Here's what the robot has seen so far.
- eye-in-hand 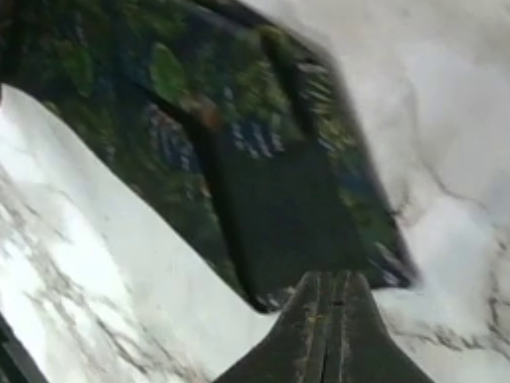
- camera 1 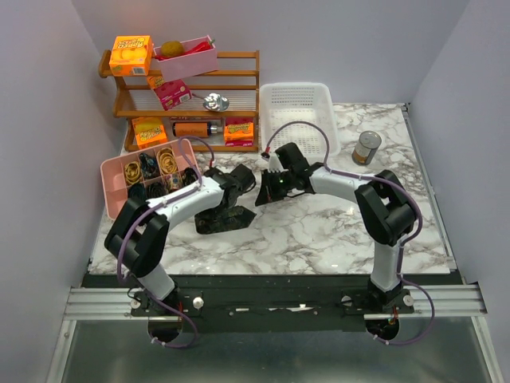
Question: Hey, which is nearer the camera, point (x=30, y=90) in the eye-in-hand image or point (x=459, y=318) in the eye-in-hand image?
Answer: Point (x=459, y=318) in the eye-in-hand image.

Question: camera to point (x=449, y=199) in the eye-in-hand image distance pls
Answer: About 17.1 centimetres.

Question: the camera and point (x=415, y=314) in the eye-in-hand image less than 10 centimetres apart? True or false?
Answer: False.

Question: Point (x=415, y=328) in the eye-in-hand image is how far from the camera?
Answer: About 18.9 centimetres.

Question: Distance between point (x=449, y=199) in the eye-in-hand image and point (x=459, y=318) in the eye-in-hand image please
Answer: About 2.9 centimetres.

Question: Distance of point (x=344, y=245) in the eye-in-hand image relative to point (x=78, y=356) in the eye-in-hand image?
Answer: About 17.0 centimetres.

